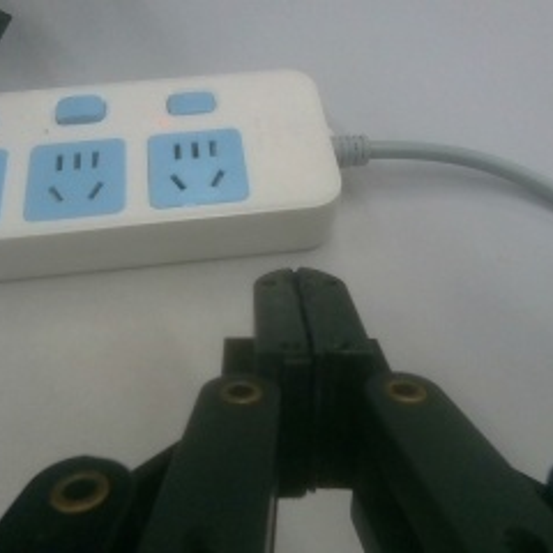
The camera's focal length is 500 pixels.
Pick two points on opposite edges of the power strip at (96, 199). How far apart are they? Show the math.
Real span ≈ 7.0 cm
Endpoints: (85, 89), (103, 268)
Span in pixels = √((103 − 85)² + (268 − 89)²) = 180 px
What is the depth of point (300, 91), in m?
0.198
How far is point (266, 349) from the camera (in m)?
0.083
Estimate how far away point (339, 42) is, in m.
0.256
